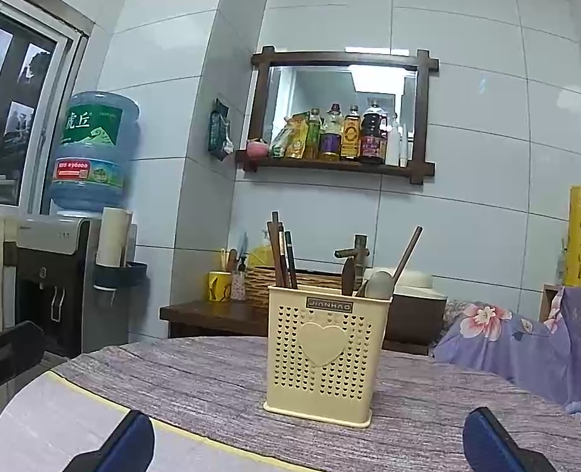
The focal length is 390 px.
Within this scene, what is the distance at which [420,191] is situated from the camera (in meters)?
1.40

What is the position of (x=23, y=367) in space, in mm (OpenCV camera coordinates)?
(-105, 46, 117)

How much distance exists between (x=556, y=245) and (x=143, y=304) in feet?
5.02

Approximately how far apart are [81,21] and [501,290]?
1917 millimetres

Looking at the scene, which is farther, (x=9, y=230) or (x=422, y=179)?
(x=422, y=179)

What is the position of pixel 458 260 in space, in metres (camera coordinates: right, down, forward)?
(0.623, 0.075, 1.346)

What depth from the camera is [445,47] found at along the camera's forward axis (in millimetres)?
1414

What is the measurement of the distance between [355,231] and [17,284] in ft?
4.01

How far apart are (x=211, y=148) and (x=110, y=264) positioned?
21.11 inches

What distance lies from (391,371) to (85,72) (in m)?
1.48

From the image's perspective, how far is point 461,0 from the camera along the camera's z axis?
4.612ft

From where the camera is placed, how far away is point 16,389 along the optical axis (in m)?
0.99

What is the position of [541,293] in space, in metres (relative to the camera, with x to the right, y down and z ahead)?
(0.958, 0.185, 1.249)

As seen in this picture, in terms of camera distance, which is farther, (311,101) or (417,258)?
(311,101)

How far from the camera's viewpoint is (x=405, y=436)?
38.3 centimetres

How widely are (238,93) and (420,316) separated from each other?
1.14 m

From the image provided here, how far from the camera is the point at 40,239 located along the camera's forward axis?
996 millimetres

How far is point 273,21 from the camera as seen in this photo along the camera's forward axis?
1622mm

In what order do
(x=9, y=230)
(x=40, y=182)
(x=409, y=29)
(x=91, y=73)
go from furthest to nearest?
(x=409, y=29), (x=91, y=73), (x=40, y=182), (x=9, y=230)

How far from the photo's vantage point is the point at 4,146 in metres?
1.06

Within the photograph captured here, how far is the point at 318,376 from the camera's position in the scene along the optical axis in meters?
0.42

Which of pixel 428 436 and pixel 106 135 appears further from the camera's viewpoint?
pixel 106 135

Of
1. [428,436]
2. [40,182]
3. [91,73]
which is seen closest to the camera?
[428,436]
